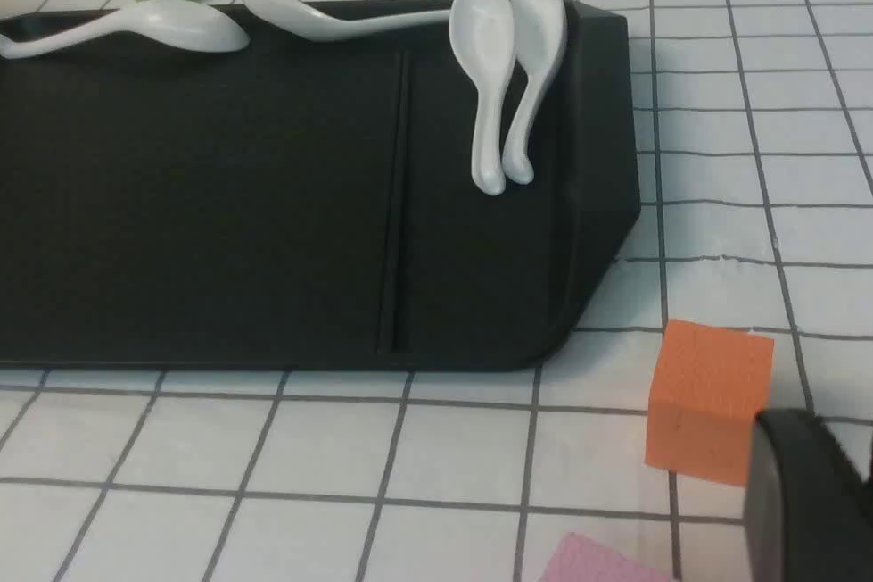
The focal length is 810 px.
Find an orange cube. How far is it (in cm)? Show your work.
Pixel: (708, 400)
Opposite edges: (690, 477), (724, 328)
Apparent span = √((724 - 690)² + (477 - 328)²) = 153 px
True span ≈ 4.7 cm
Depth = focal length · true span / apparent span = 810 · 4.7 / 153 = 24.9 cm
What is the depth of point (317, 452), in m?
0.268
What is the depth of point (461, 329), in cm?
30.0
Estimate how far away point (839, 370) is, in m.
0.279
